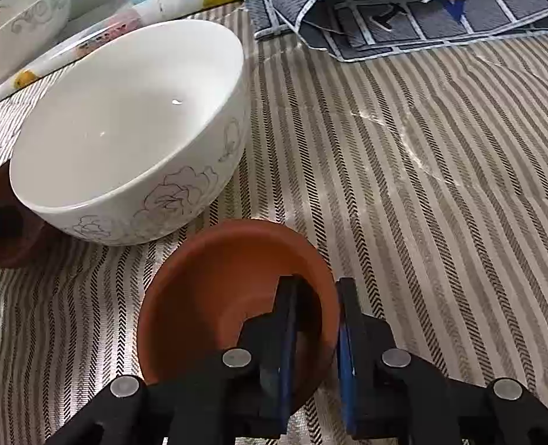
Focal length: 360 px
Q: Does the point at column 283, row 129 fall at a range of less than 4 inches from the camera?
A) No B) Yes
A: A
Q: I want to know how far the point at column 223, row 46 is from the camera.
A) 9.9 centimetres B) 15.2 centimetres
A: B
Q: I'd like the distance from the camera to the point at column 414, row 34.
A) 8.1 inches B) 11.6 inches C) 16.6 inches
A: A
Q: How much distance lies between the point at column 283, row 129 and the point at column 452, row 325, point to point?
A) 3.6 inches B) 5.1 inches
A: B
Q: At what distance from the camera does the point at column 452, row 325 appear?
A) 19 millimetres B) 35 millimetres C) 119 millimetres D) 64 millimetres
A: C
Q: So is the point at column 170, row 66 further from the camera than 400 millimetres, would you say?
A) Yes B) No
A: B
